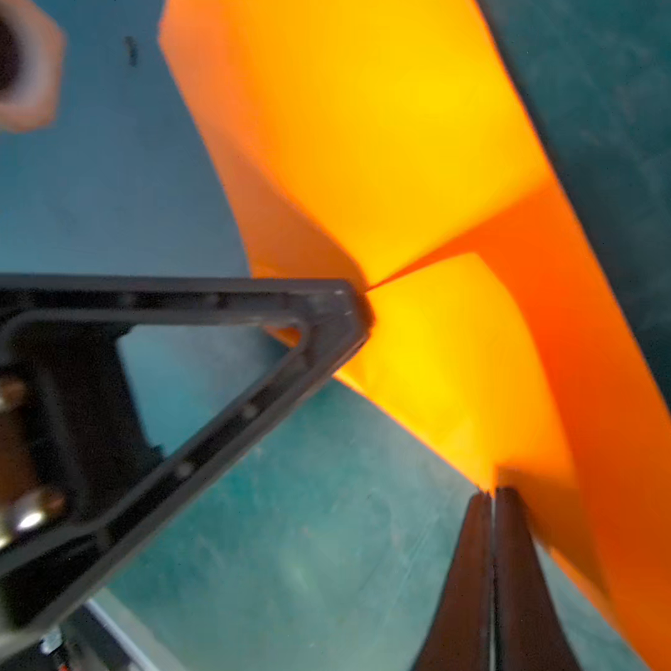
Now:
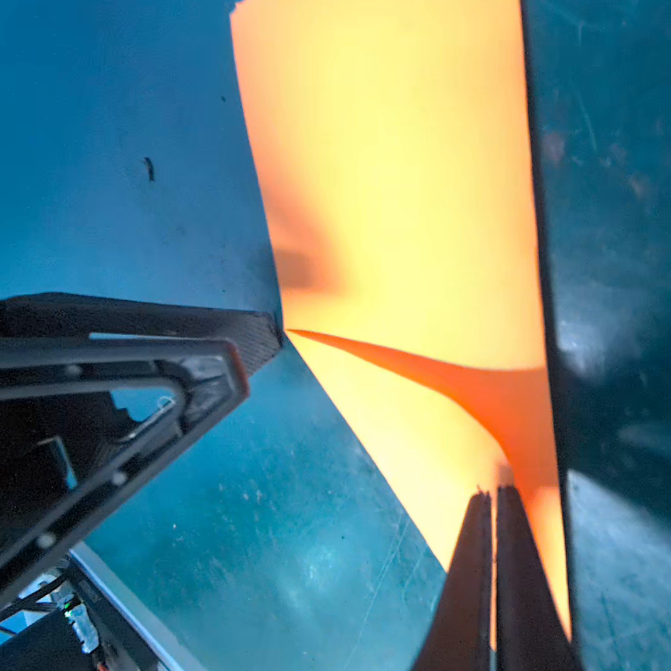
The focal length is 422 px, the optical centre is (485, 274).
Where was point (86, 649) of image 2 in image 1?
[46, 649]
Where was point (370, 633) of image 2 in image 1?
[400, 616]
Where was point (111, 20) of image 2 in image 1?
out of view
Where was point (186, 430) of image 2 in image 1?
moved
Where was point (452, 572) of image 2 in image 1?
on the gripper
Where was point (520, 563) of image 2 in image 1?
on the gripper
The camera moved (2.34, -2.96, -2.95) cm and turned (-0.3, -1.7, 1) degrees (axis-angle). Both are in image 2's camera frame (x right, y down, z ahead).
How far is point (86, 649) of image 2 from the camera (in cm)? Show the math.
Same point in image 1: (46, 649)
Lens distortion: small, but non-square pixels can throw off triangulation
Estimated depth ≈ 32.9 cm
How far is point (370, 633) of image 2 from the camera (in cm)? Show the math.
Same point in image 1: (400, 616)
Lens distortion: small, but non-square pixels can throw off triangulation
Estimated depth ≈ 16.2 cm
